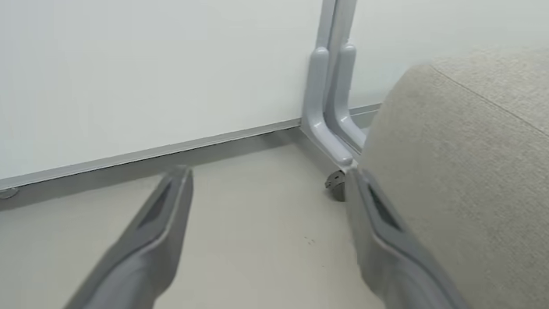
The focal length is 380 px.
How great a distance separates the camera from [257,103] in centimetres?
74.6

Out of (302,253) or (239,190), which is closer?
(302,253)

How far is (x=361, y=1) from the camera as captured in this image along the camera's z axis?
729 mm

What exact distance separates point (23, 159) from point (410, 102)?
0.583m

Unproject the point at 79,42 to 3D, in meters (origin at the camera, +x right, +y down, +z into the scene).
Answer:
(-0.276, -0.159, 0.528)

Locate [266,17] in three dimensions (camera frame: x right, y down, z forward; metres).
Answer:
(-0.014, -0.232, 0.651)

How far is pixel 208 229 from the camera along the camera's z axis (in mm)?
654

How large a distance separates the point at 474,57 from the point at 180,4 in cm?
41.2

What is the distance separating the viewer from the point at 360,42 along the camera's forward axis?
30.95 inches

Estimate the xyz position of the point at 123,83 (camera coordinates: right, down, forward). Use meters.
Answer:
(-0.237, -0.113, 0.593)

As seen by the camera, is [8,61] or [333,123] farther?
[333,123]

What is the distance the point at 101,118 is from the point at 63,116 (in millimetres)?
57

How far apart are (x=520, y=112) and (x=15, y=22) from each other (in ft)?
1.997

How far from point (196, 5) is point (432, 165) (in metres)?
0.408

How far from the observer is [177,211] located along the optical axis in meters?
0.087

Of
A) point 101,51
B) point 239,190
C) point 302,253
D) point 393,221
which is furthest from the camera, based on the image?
point 239,190

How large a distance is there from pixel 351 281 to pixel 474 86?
1.092ft

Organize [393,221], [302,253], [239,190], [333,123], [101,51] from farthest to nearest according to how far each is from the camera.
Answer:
[333,123]
[239,190]
[302,253]
[101,51]
[393,221]

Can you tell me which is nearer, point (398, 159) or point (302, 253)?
point (398, 159)

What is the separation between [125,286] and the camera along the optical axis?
68 mm

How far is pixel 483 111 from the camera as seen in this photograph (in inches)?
16.76

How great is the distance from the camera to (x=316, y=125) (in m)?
0.797

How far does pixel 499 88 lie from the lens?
0.432 metres
